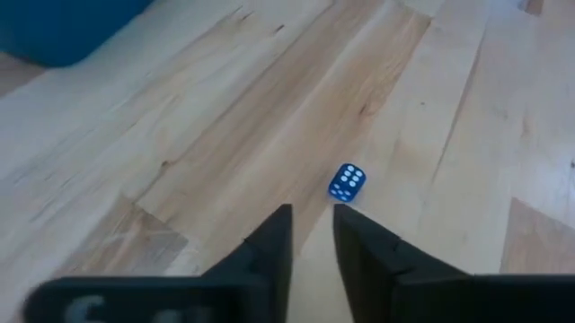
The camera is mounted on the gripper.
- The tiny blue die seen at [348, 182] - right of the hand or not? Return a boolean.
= True
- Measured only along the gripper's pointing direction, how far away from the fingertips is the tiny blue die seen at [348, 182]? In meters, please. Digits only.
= 0.032
